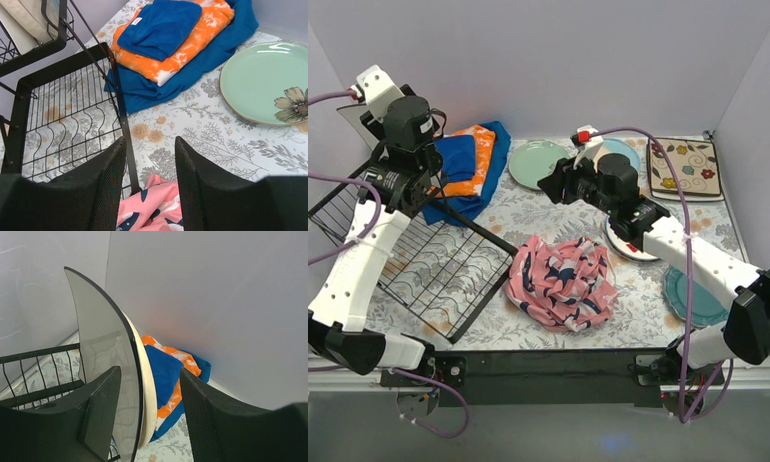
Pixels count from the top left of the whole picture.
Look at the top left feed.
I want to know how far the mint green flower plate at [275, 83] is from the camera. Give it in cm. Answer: 41.6
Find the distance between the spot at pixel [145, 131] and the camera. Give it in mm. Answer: 462
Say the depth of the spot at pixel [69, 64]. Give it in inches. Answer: 22.6
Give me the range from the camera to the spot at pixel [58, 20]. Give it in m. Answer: 0.305
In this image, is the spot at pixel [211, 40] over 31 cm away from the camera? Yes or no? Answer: Yes.
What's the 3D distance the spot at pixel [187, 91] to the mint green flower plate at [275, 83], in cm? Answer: 18.0
